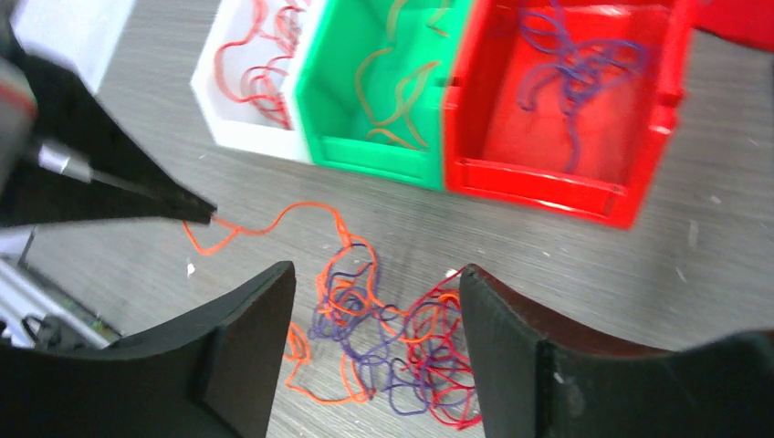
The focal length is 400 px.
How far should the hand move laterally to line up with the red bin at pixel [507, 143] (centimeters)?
9.9 centimeters right
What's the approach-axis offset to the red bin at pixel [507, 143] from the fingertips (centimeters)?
15.8 centimeters
